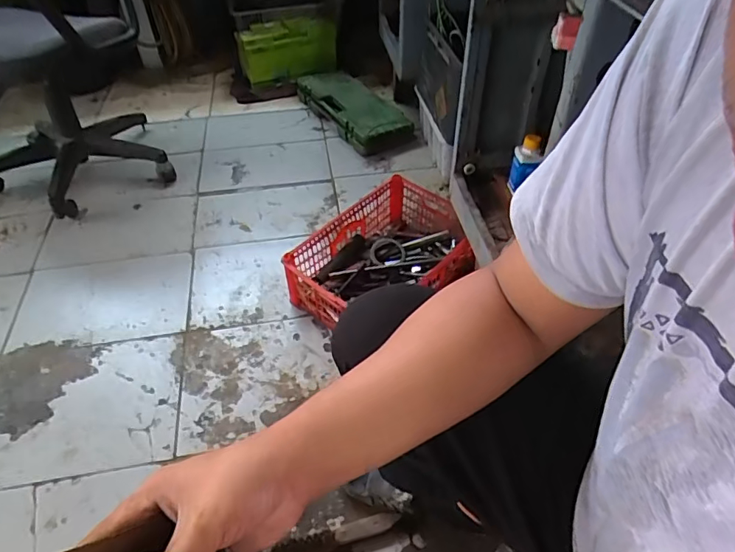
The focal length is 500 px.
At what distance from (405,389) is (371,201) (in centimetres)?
81.2

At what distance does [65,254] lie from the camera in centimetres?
123.7

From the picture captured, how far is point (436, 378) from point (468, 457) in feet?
0.628

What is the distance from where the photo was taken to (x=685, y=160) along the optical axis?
228 millimetres

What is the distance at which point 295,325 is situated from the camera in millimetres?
1102

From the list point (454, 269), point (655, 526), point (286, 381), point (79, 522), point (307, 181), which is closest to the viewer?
point (655, 526)

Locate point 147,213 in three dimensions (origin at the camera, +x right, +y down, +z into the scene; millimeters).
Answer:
(-589, -167, 1340)

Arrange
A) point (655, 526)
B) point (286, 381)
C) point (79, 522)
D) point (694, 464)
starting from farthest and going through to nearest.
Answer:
1. point (286, 381)
2. point (79, 522)
3. point (655, 526)
4. point (694, 464)

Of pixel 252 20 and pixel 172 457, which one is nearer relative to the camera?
pixel 172 457

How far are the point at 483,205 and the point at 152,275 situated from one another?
2.592 feet

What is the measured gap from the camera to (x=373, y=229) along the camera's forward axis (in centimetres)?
120.8

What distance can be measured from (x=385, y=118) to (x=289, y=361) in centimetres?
74.9

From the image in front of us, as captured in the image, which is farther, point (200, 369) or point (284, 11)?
point (284, 11)

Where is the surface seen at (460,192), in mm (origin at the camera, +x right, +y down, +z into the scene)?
(183, -164, 982)

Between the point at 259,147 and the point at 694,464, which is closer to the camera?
the point at 694,464

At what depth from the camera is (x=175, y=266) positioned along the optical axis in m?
1.212

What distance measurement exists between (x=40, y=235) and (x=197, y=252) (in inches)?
15.59

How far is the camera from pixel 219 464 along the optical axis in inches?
13.44

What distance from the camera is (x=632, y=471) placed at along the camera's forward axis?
322 millimetres

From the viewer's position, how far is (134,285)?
118.6cm

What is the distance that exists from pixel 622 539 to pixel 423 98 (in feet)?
3.533

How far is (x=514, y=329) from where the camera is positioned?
40.4cm

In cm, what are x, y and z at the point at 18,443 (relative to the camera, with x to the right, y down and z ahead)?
(-64.1, 30.8, 91.8)
